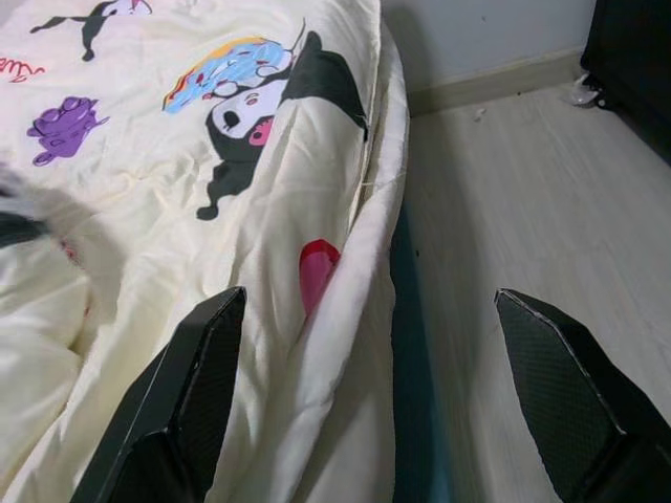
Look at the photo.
Is the distance from the camera to the point at [255, 252] smaller than the distance from the camera to the point at [513, 343]? no
What depth would a depth sensor at the camera report for the point at [599, 41]? Round it. 87 cm
Tell me whether the point at [500, 167] is closer to the camera than the point at [67, 433]. no
Depth to the point at [455, 333], please. Round it. 72 cm
I'd like to know the distance between the point at [455, 333] and the point at [212, 81]. Round it. 53 cm
How far away does the point at [212, 81] sit from the point where this was shot? Round it. 48 cm
Distance between the point at [67, 433] and the point at [255, 252] please
Round it. 11 cm
